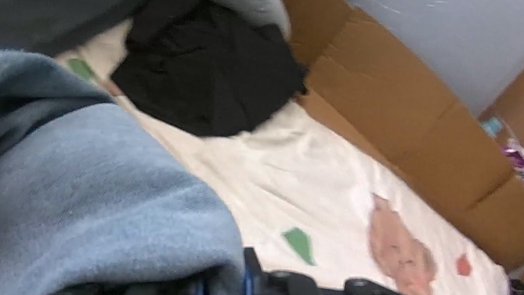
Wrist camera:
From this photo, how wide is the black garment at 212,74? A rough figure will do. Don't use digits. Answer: Twenty-four centimetres.
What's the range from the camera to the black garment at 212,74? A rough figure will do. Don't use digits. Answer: Forty-eight centimetres.
